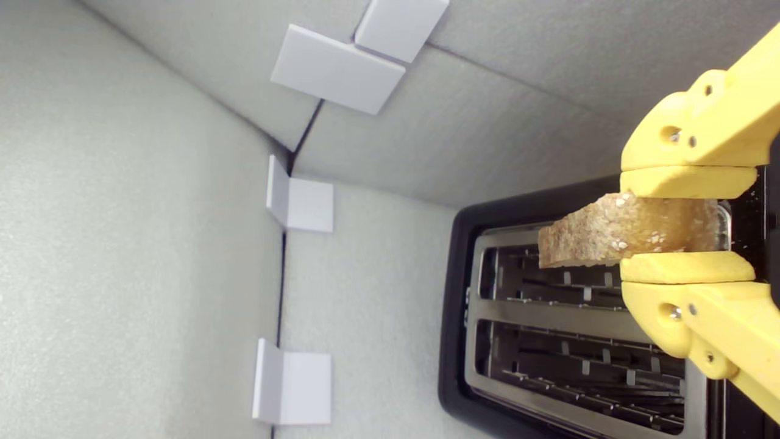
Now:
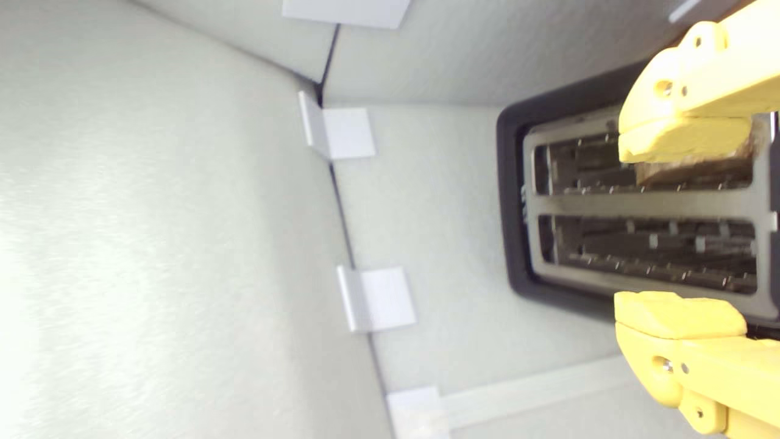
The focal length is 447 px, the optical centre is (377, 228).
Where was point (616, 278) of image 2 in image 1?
[545, 401]
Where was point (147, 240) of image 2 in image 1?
[51, 258]
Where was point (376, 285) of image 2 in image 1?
[297, 370]
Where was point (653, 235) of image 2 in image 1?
[586, 361]
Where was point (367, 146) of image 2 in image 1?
[326, 222]
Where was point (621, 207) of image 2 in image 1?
[558, 321]
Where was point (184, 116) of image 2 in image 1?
[139, 146]
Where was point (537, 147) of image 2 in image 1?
[488, 249]
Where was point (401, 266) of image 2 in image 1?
[330, 354]
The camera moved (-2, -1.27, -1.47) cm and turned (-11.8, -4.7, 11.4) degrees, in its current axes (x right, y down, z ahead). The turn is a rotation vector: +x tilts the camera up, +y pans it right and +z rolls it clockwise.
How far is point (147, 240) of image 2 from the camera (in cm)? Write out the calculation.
Match in image 1: (51, 258)
Lens distortion: small
Without the rotation = (51, 258) rotated by (11.8, 4.7, -11.4) degrees = (108, 224)
Disparity in x = 108 - 147 = -39 px
Pixels from centre = 108 - 377 = -269 px
Depth = (focal length * move right - pixels from centre * move ahead) / disparity = (447 * (-2) - (-269) * (-1.47)) / (-39) = (-894 - 395.43) / (-39) = -1289.43 / (-39) = 33.1 cm
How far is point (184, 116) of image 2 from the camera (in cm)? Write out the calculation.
Match in image 1: (139, 146)
Lens distortion: small
Without the rotation = (139, 146) rotated by (11.8, 4.7, -11.4) degrees = (153, 99)
Disparity in x = 153 - 184 = -31 px
Pixels from centre = 153 - 377 = -224 px
Depth = (focal length * move right - pixels from centre * move ahead) / disparity = (447 * (-2) - (-224) * (-1.47)) / (-31) = (-894 - 329.28) / (-31) = -1223.28 / (-31) = 39.5 cm
